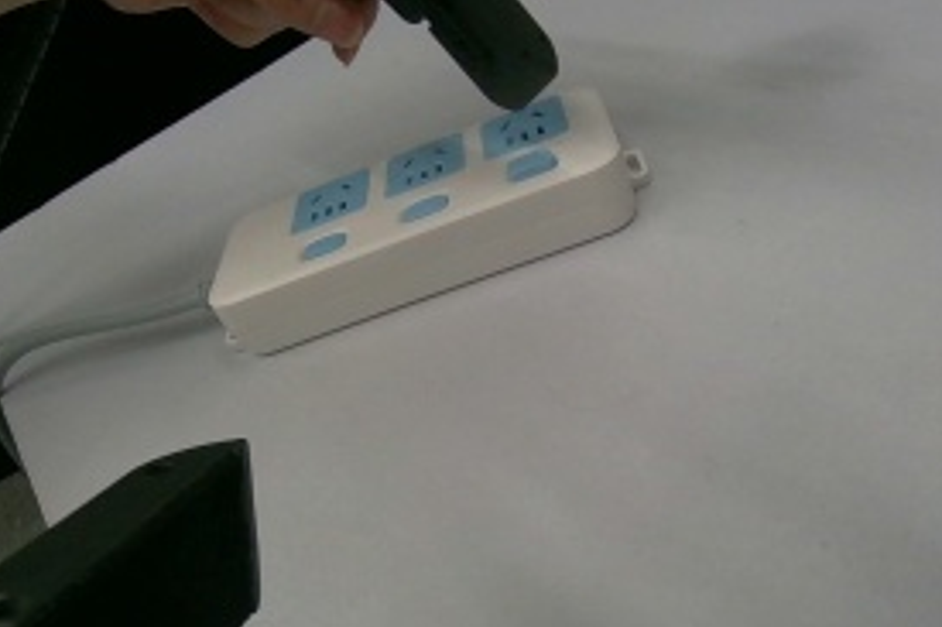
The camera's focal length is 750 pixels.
the power strip seen at <515, 190> measured length (millimetres): 162
